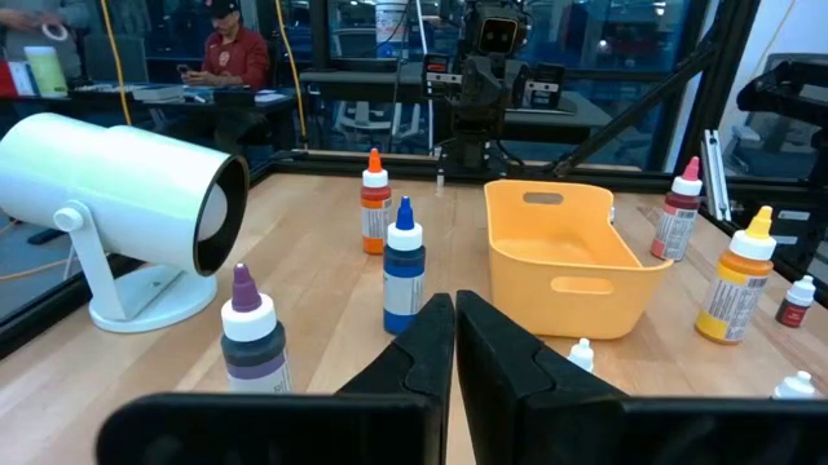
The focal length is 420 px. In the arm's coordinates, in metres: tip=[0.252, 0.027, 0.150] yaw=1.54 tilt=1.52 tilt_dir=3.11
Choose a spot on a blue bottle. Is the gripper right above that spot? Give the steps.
Blue bottle: pixel (404, 249)
Going straight down, the gripper lands: below the picture
Error right in the picture ≈ -0.019 m
Error up in the picture ≈ 0.201 m
Picture right, in the arm's axes = (cos(yaw), sin(yaw)) = (cos(1.54), sin(1.54)) = (0.031, 1.000)
Picture up, in the arm's axes = (-sin(yaw), cos(yaw)) = (-1.000, 0.031)
Move = error right × picture right + error up × picture up = -0.019 × (0.031, 1.000) + 0.201 × (-1.000, 0.031) = (-0.202, -0.013) m
Target = tip + move = (0.252, 0.027) + (-0.202, -0.013) = (0.050, 0.014) m
Length of the move = √((-0.202)² + (-0.013)²) = 0.202 m
Lined up (within 0.02 m)? 0.202 ≥ 0.02, so no
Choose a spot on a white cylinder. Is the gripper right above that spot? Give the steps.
White cylinder: pixel (139, 175)
Going straight down, the gripper lands: below the picture
Error right in the picture ≈ -0.218 m
Error up in the picture ≈ 0.207 m
Picture right, in the arm's axes = (cos(yaw), sin(yaw)) = (cos(1.54), sin(1.54)) = (0.031, 1.000)
Picture up, in the arm's axes = (-sin(yaw), cos(yaw)) = (-1.000, 0.031)
Move = error right × picture right + error up × picture up = -0.218 × (0.031, 1.000) + 0.207 × (-1.000, 0.031) = (-0.214, -0.212) m
Target = tip + move = (0.252, 0.027) + (-0.214, -0.212) = (0.038, -0.185) m
Length of the move = √((-0.214)² + (-0.212)²) = 0.301 m
Lined up (within 0.02 m)? 0.301 ≥ 0.02, so no
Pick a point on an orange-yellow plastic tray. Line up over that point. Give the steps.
Orange-yellow plastic tray: pixel (573, 284)
Going straight down, the gripper lands: below the picture
Error right in the picture ≈ 0.119 m
Error up in the picture ≈ 0.206 m
Picture right, in the arm's axes = (cos(yaw), sin(yaw)) = (cos(1.54), sin(1.54)) = (0.031, 1.000)
Picture up, in the arm's axes = (-sin(yaw), cos(yaw)) = (-1.000, 0.031)
Move = error right × picture right + error up × picture up = 0.119 × (0.031, 1.000) + 0.206 × (-1.000, 0.031) = (-0.202, 0.125) m
Target = tip + move = (0.252, 0.027) + (-0.202, 0.125) = (0.050, 0.152) m
Length of the move = √((-0.202)² + 0.125²) = 0.238 m
Already lined up (within 0.02 m)? 0.238 ≥ 0.02, so no
